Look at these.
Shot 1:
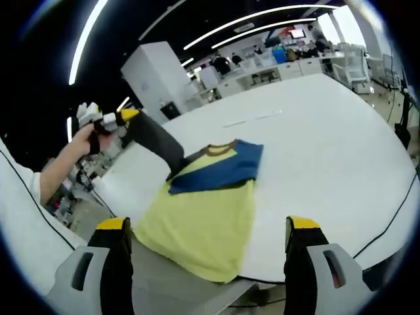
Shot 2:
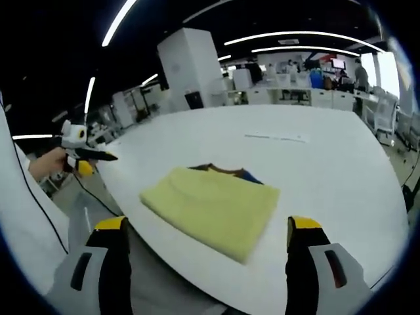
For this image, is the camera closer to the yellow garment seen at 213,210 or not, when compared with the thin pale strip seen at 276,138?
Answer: Yes.
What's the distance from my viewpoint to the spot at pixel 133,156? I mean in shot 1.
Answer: Roughly 122.2cm.
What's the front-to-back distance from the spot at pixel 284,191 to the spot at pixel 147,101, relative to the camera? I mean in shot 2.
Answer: Roughly 491.2cm.
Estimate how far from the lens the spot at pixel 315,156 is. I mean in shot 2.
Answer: Roughly 36.0cm.
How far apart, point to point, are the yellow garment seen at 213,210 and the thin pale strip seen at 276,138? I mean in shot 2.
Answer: Roughly 40.8cm.
